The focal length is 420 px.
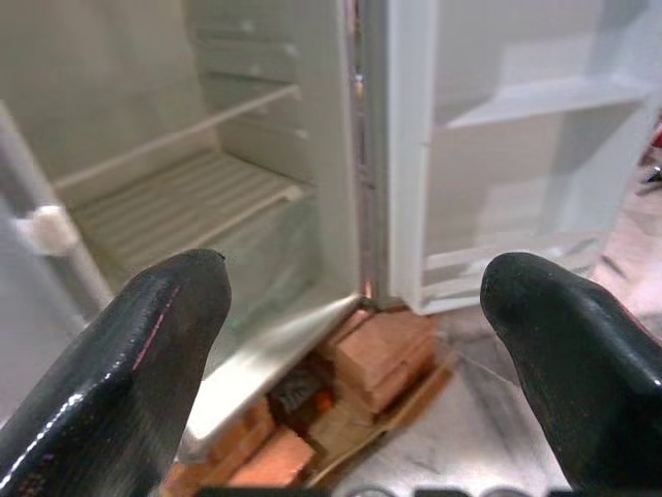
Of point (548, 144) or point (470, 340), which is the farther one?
point (470, 340)

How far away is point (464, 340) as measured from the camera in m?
1.01

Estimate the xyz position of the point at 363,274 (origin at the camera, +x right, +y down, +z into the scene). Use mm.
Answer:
(55, 47, 799)

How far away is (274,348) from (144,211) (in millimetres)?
310

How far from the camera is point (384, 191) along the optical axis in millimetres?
658

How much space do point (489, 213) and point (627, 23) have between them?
315 millimetres

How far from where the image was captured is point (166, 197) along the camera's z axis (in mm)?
691

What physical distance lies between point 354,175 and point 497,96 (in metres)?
0.23

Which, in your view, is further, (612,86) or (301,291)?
(301,291)

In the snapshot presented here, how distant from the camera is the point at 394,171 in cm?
61.4

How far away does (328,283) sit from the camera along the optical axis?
84.3 cm

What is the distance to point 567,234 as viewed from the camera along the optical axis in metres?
0.74

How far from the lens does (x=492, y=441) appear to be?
0.82 metres

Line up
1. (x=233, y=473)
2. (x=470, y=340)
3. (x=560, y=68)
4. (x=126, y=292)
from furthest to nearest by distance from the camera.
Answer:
(x=470, y=340)
(x=233, y=473)
(x=560, y=68)
(x=126, y=292)

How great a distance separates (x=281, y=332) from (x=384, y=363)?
0.635 ft

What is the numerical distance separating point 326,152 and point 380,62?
16.6 centimetres

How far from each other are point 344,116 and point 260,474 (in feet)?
2.02

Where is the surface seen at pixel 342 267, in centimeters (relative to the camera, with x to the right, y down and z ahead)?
(1.6, 3.4, 80.9)

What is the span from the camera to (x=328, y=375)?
0.89m

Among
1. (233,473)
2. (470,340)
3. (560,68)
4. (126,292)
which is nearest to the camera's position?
(126,292)

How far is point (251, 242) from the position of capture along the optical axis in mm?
664

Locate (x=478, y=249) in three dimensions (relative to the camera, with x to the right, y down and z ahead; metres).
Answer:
(0.247, -0.002, 0.722)

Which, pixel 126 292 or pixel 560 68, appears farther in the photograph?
pixel 560 68
